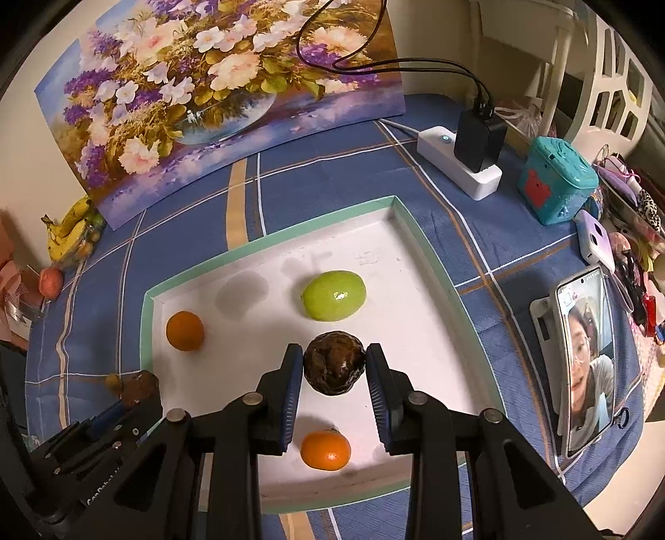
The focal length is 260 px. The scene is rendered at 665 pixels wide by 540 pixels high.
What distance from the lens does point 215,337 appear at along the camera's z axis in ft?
0.738

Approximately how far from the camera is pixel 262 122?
1.029ft

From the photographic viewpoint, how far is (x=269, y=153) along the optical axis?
13.51 inches

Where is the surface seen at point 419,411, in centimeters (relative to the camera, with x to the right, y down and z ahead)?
(2.7, 3.9, 6.9)

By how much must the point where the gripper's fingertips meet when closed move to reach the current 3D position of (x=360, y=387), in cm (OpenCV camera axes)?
(2.2, 4.3, 5.6)

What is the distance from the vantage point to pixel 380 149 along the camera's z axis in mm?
306

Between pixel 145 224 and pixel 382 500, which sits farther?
pixel 145 224

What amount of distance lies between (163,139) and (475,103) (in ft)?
1.378

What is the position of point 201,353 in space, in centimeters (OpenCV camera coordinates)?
(-12.7, 6.6, 22.0)

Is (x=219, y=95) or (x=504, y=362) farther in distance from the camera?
(x=219, y=95)

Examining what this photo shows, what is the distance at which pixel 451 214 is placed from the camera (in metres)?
0.234

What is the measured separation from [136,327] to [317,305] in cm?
24.6

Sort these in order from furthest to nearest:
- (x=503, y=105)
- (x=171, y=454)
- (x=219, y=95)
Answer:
(x=503, y=105)
(x=219, y=95)
(x=171, y=454)

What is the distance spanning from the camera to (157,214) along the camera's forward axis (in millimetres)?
339

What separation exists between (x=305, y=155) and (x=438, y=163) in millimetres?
179

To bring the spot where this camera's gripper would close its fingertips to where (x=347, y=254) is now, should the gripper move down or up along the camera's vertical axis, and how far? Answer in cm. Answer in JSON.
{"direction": "up", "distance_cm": 6.6}

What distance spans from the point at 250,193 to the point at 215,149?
125mm

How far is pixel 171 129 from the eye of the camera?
27.7 cm

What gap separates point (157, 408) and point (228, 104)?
381 mm

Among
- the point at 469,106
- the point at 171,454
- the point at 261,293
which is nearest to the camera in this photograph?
the point at 171,454

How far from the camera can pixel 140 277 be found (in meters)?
0.282

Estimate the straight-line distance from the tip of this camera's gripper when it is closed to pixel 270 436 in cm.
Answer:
6.9

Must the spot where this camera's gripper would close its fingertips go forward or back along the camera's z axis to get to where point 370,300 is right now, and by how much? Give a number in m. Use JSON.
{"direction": "forward", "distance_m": 0.086}

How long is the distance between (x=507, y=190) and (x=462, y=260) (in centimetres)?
13.7

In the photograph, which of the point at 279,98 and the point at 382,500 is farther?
the point at 279,98

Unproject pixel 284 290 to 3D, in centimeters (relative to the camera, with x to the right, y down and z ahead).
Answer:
(-4.3, 0.5, 23.4)

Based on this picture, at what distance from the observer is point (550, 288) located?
18.6 cm
